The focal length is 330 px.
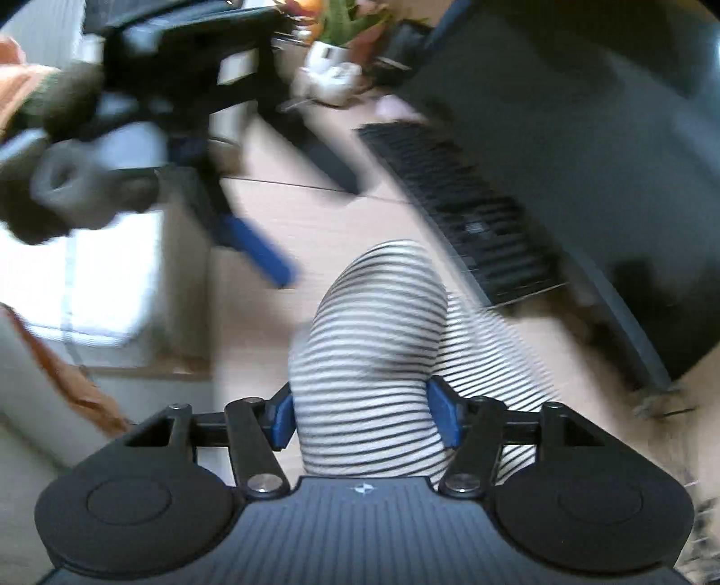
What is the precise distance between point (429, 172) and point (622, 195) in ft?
0.904

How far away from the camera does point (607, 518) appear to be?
0.038 m

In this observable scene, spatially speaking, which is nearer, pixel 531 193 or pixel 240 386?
pixel 240 386

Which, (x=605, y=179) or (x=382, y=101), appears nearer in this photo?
(x=605, y=179)

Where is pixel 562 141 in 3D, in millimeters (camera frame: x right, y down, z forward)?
(238, -196, 312)

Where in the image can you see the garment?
(373, 351)

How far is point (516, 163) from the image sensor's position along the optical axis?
1.227 ft

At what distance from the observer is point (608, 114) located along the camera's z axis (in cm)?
25.3

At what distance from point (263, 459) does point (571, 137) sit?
42.5 cm

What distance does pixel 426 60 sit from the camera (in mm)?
519

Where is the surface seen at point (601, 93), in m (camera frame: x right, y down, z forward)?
(0.278, -0.246, 0.254)

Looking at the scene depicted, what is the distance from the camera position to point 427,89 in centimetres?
51.8

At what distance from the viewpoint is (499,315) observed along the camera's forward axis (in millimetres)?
339

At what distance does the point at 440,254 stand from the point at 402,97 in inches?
16.34

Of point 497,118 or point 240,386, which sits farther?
point 497,118

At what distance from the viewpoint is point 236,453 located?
6.6cm

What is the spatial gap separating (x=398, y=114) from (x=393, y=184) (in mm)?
345

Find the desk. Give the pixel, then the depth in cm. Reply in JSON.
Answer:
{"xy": [279, 211], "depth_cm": 32.7}

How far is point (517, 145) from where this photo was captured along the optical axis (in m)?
0.371
